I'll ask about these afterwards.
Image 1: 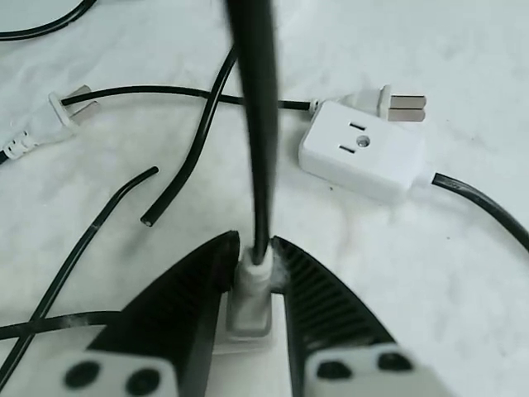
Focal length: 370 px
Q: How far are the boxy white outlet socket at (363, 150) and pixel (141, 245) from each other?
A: About 4.0 inches apart.
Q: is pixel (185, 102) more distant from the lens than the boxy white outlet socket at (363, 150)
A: yes
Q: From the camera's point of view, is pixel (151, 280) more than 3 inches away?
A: yes
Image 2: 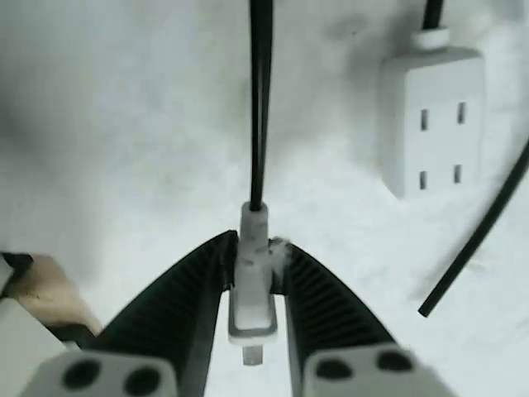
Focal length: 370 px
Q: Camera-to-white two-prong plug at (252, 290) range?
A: It's 4.6 inches away.
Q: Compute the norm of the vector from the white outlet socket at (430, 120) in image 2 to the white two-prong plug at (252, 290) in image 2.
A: I get 3.2 inches.
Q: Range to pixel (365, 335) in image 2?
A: I'd say 3.5 inches.
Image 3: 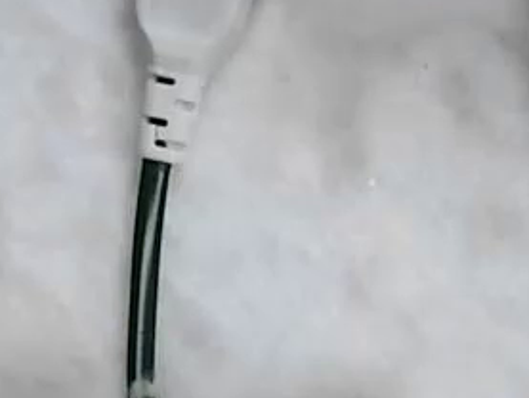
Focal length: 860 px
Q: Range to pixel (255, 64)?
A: Roughly 6.2 inches from the viewpoint.
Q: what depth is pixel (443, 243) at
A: I'd say 5.9 inches.
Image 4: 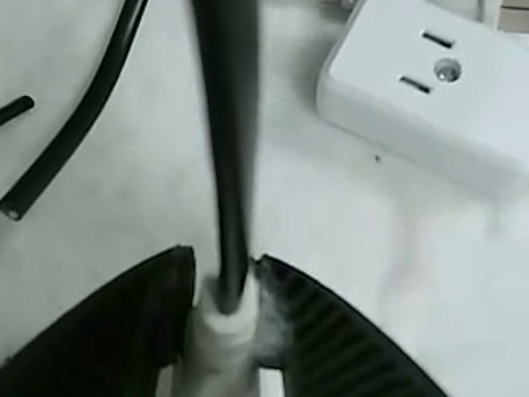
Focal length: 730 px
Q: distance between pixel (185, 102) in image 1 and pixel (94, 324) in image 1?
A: Close to 4.3 inches.
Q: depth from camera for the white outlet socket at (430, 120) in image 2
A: That's 4.9 inches.
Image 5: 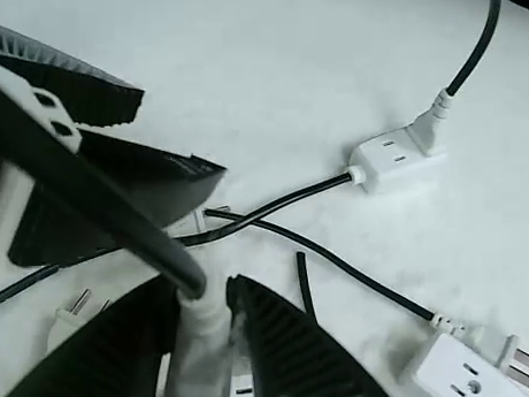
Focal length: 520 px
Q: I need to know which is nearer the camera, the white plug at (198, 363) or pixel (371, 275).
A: The white plug at (198, 363) is nearer.
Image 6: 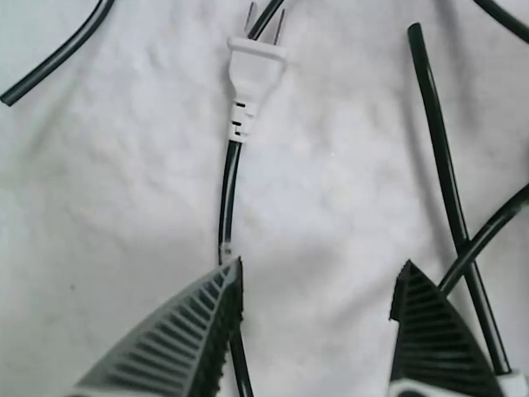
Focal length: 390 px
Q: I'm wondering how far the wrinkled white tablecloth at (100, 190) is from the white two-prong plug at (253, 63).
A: I get 3.3 inches.
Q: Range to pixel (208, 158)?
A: Pixel (208, 158) sits about 6.3 inches away.
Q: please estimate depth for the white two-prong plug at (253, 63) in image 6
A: 5.7 inches or so.
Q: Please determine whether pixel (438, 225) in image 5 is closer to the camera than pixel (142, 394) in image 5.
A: no
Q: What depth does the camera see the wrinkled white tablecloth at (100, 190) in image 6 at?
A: It's 6.6 inches away.
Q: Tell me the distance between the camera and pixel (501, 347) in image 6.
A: Maybe 5.3 inches.
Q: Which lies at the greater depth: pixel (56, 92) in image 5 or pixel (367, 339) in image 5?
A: Pixel (367, 339) in image 5, by depth.
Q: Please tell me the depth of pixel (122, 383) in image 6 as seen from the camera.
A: Its depth is about 3.1 inches.
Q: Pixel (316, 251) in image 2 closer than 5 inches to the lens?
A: no
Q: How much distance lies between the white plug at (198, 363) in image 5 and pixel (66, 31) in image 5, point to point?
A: Somewhere around 11.4 inches.
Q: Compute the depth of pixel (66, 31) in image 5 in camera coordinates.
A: 13.4 inches, roughly.
